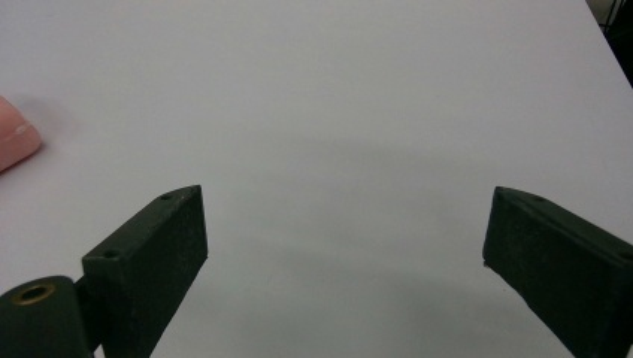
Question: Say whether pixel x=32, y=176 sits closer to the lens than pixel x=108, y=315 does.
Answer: No

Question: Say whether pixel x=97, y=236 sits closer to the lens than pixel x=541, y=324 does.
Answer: No

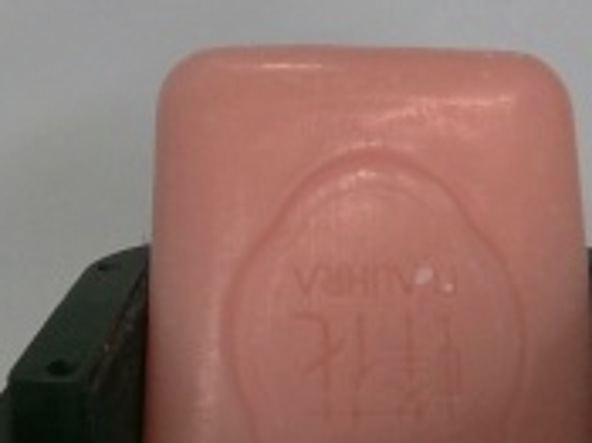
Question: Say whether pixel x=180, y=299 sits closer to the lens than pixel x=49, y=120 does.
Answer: Yes

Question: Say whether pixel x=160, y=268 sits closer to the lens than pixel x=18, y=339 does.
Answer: Yes

